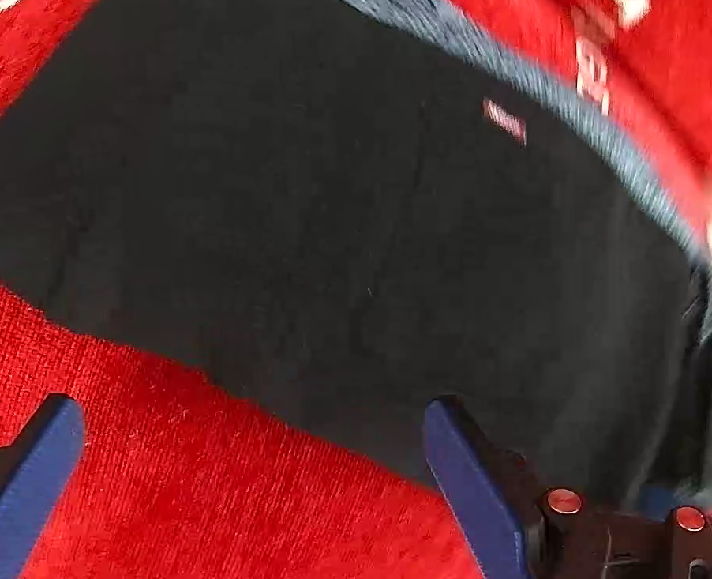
Input: Between pixel x=32, y=137 and pixel x=193, y=31, what's closest to the camera? Answer in a sentence.
Output: When pixel x=32, y=137 and pixel x=193, y=31 are compared by distance to the camera, the closer is pixel x=32, y=137.
Input: If you stretched a string from pixel x=280, y=542 straight to pixel x=219, y=177, how long would it be? No need to be exact. Answer in a sentence.
Output: The distance from pixel x=280, y=542 to pixel x=219, y=177 is 6 inches.
Input: Estimate the distance from the camera to pixel x=335, y=1. No need to be exact. Answer in a sentence.
Output: The range from the camera to pixel x=335, y=1 is 7 inches.
